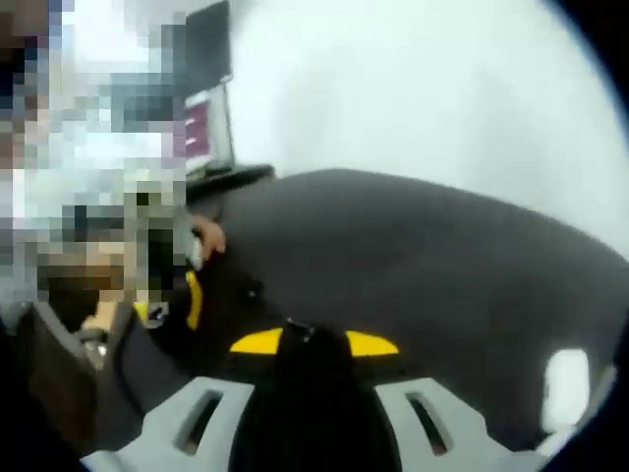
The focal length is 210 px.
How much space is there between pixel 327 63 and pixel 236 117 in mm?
1449

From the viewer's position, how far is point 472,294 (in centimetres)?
12.7

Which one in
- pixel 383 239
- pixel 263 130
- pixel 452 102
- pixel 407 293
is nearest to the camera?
pixel 407 293

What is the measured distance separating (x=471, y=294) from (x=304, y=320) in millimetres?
133

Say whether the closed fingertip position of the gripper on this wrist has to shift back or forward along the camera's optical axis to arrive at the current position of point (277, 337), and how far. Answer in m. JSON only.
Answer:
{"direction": "back", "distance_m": 0.033}

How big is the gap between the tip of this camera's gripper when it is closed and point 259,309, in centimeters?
6.1

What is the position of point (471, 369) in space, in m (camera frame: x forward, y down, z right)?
(0.075, 0.075, 0.089)

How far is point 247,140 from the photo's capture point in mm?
1623

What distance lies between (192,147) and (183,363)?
2.378ft

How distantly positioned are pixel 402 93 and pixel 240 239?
552 mm

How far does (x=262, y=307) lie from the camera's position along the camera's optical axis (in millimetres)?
155

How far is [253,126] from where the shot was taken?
1406mm

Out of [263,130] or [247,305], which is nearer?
[247,305]

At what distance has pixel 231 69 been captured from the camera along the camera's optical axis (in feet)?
1.45

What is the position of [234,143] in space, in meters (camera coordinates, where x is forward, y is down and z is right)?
(2.012, -1.044, -0.898)

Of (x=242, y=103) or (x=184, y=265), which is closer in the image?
(x=184, y=265)

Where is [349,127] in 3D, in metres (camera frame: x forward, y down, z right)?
(0.672, -0.398, 0.122)

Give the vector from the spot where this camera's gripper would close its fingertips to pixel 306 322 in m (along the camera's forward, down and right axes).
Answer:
(0.009, 0.004, -0.018)

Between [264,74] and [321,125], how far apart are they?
0.69m

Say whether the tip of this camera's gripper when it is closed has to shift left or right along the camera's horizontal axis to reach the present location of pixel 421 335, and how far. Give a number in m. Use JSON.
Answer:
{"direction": "right", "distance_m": 0.055}

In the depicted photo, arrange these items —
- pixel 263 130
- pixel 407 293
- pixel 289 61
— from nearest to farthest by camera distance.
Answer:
pixel 407 293 < pixel 289 61 < pixel 263 130

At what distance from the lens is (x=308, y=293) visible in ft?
0.54

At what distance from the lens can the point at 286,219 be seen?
0.33m

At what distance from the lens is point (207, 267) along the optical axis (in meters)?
0.22

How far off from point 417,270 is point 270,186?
544 millimetres

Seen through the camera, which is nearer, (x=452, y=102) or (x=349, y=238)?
(x=349, y=238)

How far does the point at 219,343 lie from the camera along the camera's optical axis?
12.2 centimetres
